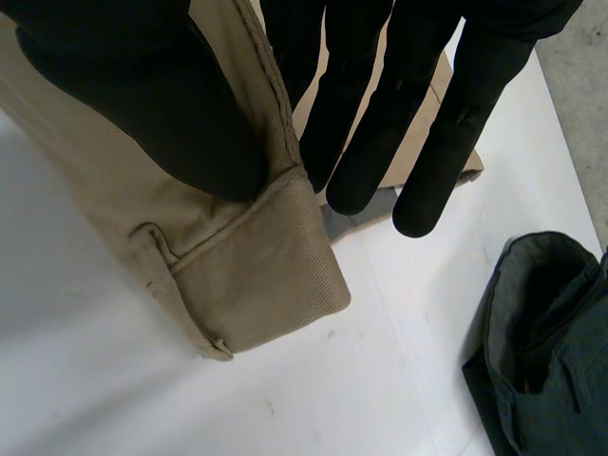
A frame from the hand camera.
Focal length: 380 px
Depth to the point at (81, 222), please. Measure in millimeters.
156
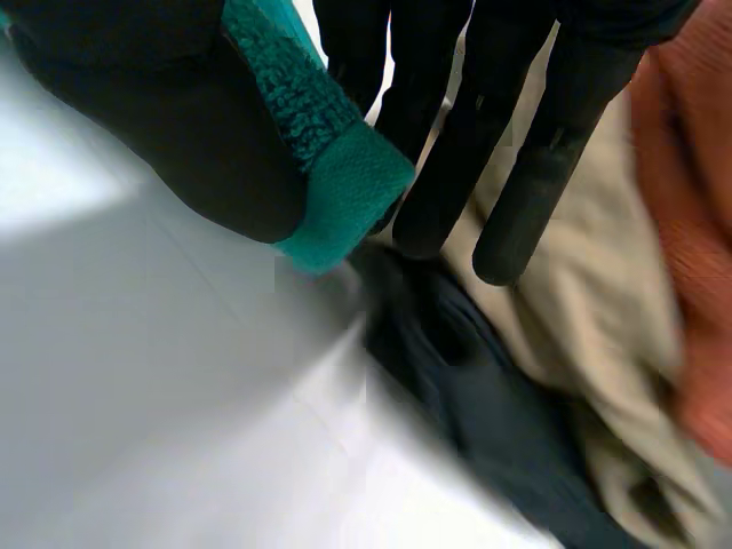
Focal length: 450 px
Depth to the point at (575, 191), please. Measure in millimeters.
150
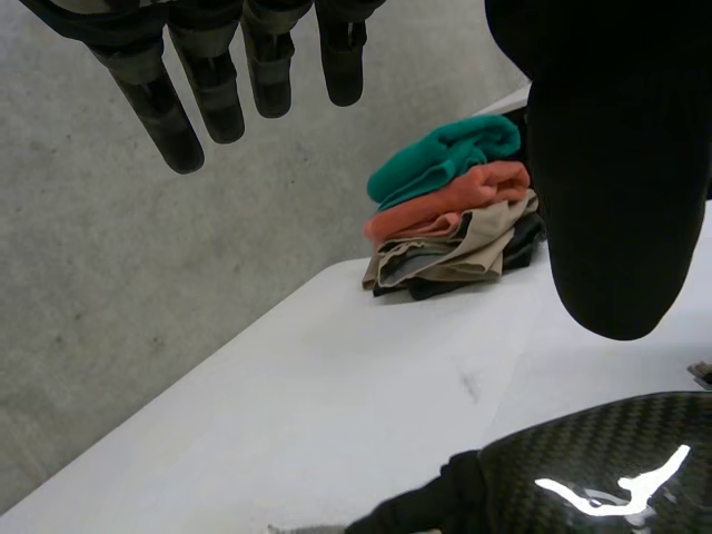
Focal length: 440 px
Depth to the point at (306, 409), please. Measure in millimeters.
480
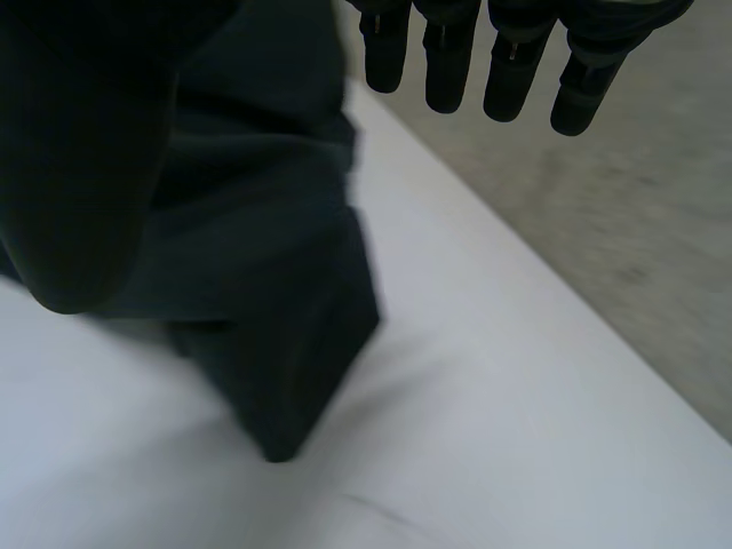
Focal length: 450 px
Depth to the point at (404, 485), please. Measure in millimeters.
259
